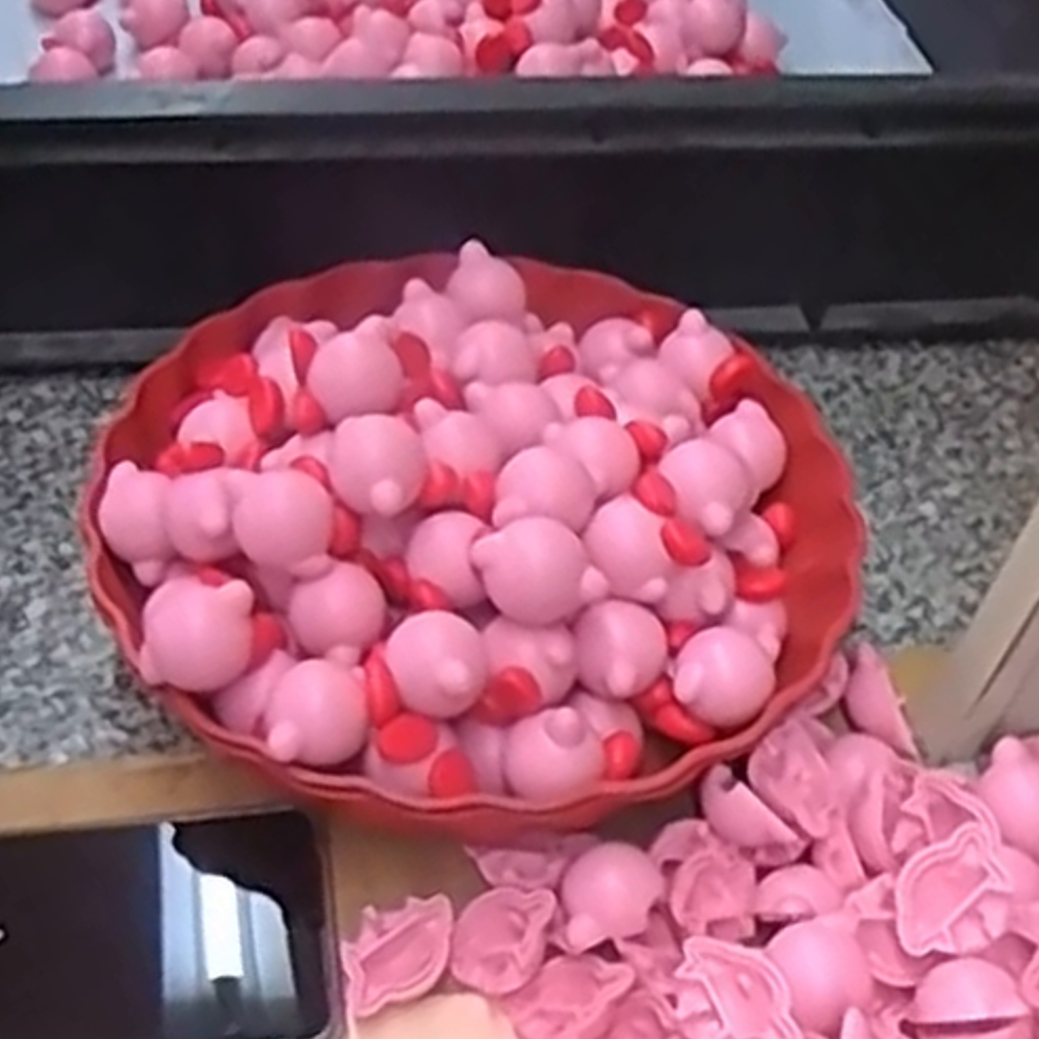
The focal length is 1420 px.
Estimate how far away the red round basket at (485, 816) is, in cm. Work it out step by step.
Edges: (82, 549), (863, 549)
True size ~ 25.5 cm
Size in the image = 863 - 82 = 781 px
Distance = focal length * true size / size in the image = 1420 * 25.5 / 781 = 46.4 cm
